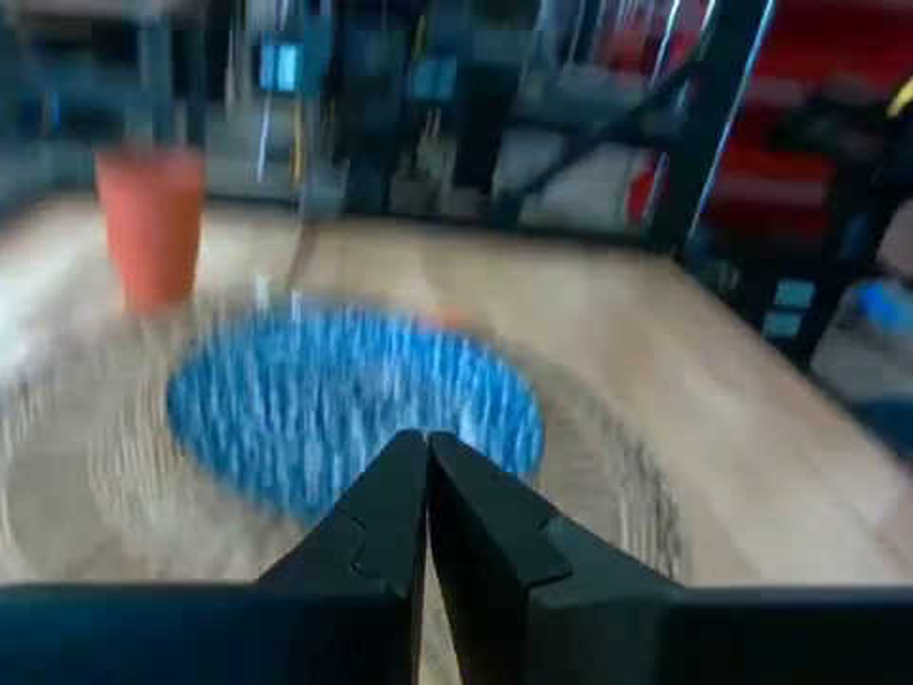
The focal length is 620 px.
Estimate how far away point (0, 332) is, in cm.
39.2
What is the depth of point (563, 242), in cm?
68.5
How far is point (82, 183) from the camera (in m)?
0.666
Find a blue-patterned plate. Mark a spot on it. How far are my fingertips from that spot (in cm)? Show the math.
Where the fingertips would meet: at (428, 456), depth ≈ 11.0 cm
Blue-patterned plate: at (299, 387), depth ≈ 36.1 cm
Forward = object depth − fingertip depth = 36.1 − 11.0 = 25.1 cm
Right of the fingertips ≈ -5.2 cm
Down from the fingertips ≈ 0.4 cm
Total distance = √(forward² + right² + down²) = √(25.1² + (-5.2)² + 0.4²) = 25.6 cm
